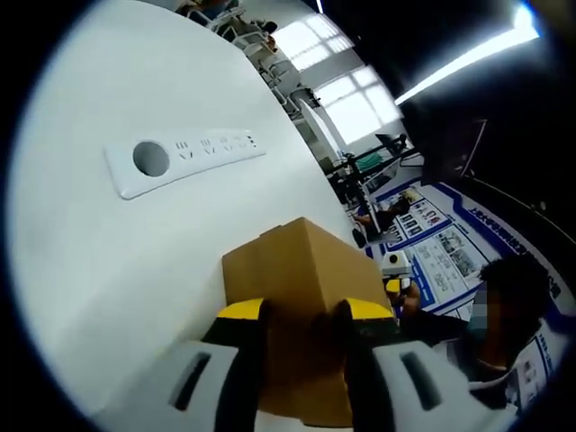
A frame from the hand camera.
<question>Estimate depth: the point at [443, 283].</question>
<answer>162.5 centimeters.</answer>
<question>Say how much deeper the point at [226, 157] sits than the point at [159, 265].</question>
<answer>14.1 centimeters.</answer>
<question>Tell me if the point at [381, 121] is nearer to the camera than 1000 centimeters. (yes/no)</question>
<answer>Yes.</answer>
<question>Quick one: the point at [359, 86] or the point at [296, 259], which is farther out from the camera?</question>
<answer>The point at [359, 86].</answer>
